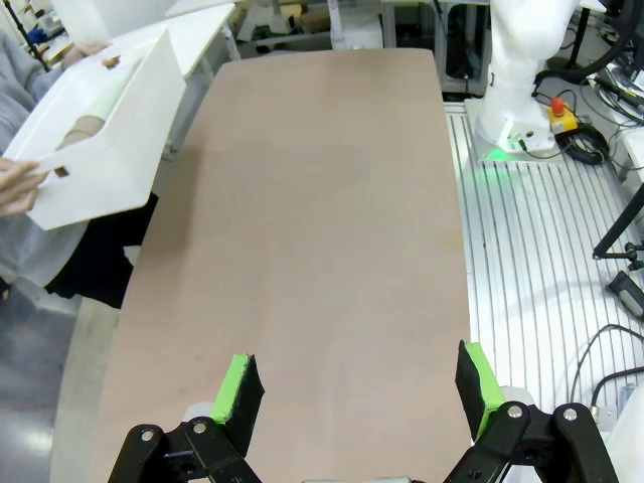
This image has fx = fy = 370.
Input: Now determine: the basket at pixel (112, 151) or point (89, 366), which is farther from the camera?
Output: point (89, 366)
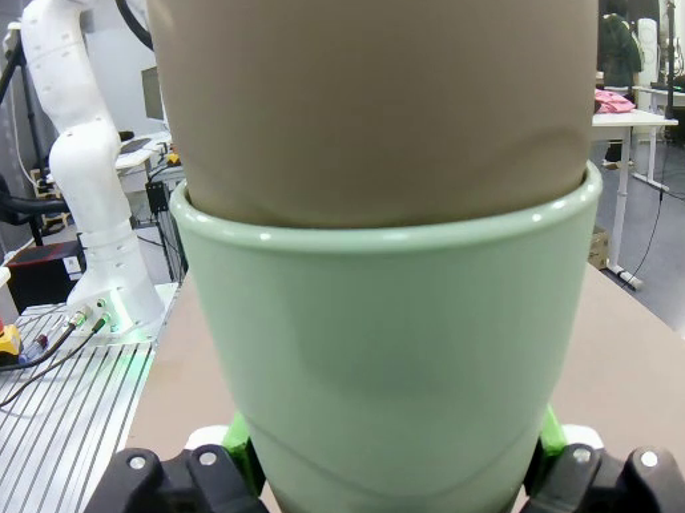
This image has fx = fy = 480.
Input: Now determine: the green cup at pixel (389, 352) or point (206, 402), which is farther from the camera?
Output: point (206, 402)
